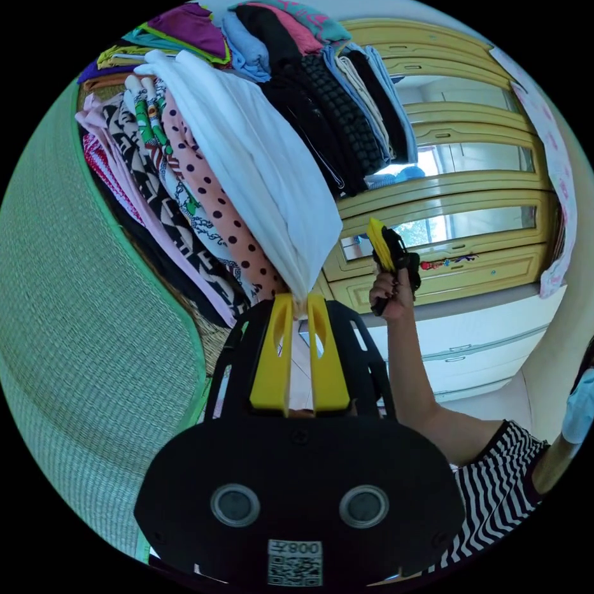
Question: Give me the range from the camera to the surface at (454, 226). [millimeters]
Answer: Close to 807 millimeters.

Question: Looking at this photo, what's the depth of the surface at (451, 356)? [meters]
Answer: Roughly 1.337 meters.

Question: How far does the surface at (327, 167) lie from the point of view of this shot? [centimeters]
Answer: Roughly 43.0 centimeters.

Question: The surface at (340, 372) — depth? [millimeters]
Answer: It's roughly 72 millimeters from the lens.

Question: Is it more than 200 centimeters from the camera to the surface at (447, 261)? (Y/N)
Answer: N

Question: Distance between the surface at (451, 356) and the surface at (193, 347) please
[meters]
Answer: I'd say 2.112 meters.

